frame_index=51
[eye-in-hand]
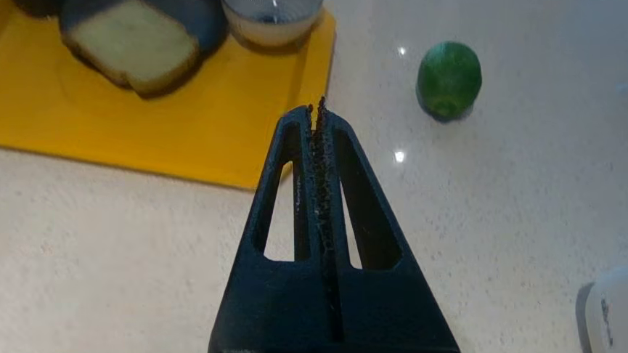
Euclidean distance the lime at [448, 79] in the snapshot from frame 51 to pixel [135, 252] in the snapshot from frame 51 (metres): 0.35
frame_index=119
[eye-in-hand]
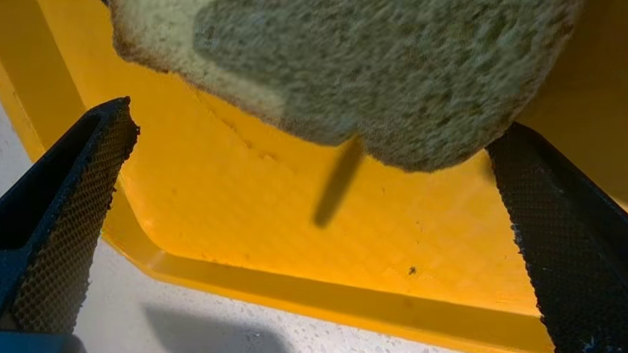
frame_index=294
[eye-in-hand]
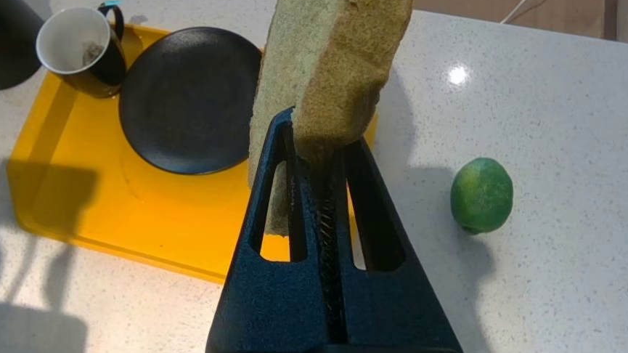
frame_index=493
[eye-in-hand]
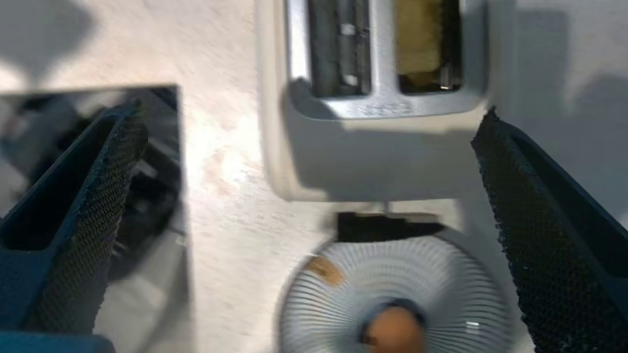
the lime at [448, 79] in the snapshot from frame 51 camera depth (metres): 0.48
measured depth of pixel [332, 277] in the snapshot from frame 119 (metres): 0.21
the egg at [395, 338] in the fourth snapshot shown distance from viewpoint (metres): 0.38
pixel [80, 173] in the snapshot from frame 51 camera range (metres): 0.44
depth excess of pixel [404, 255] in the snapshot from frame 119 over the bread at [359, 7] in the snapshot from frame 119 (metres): 0.08
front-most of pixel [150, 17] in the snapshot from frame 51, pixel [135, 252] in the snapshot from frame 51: pixel [135, 252] in the snapshot from frame 51
